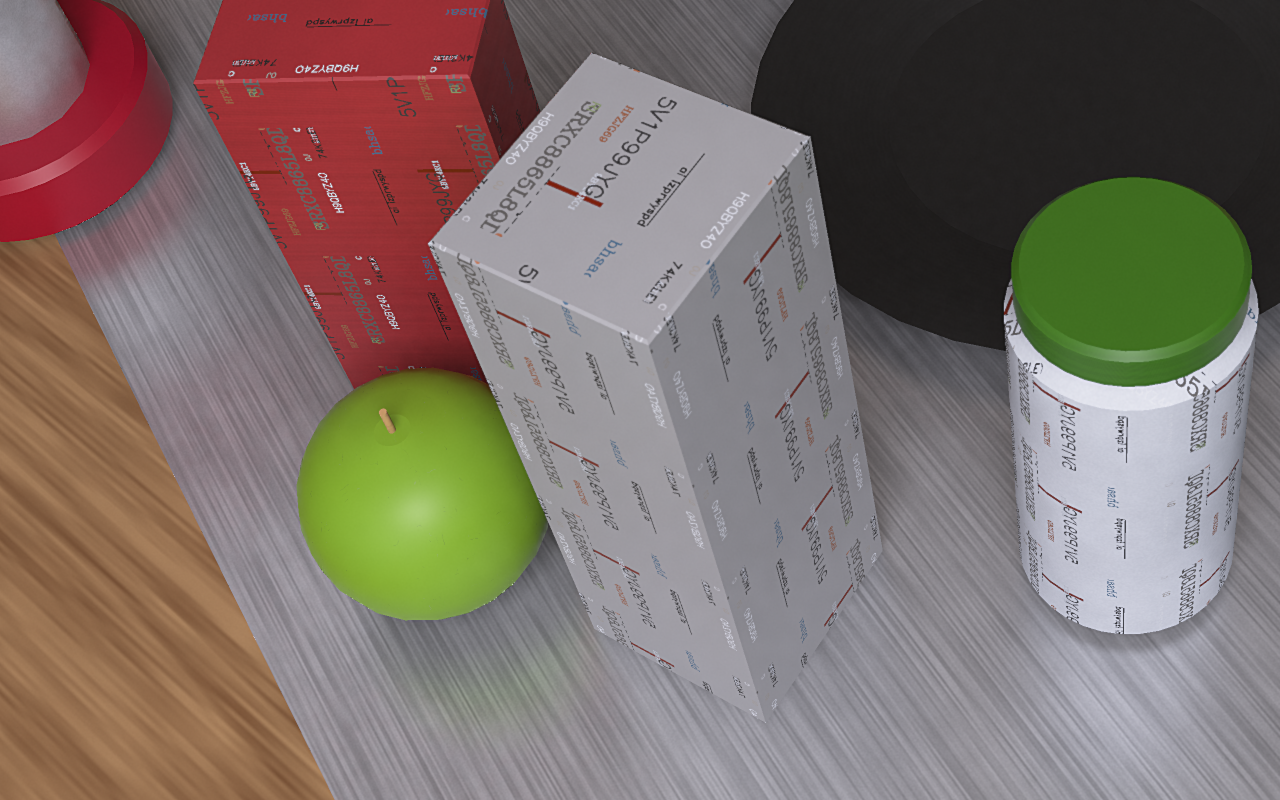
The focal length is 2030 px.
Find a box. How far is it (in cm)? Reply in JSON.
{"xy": [674, 372], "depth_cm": 48.7}
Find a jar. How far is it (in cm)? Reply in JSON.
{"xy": [1129, 399], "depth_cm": 52.3}
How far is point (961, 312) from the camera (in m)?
0.69
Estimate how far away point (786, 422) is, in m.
0.56
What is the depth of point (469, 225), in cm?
50.0
